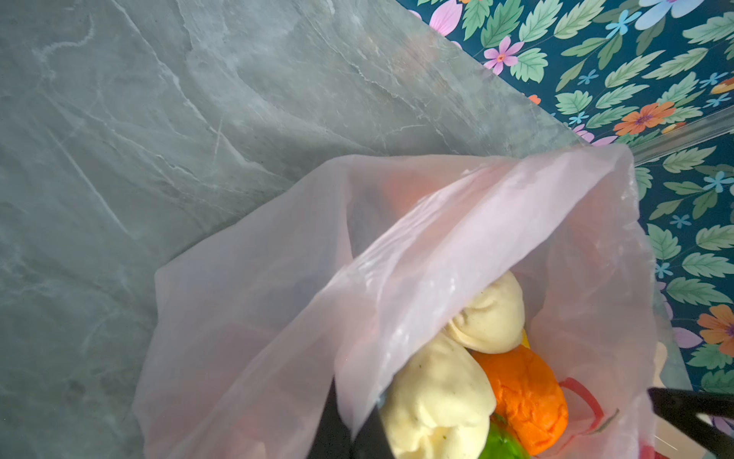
If you measured from the camera, would the point at 532,411 or the point at 113,181 be closer?
Answer:
the point at 113,181
Work out how far the point at 642,116 is from the camera's viewpoint.
Answer:
0.526 m
How much farther from the camera is the point at 314,150 than the point at 67,187?
Answer:
0.077 m
Depth to the point at 207,227, please.
Answer:
0.157 m
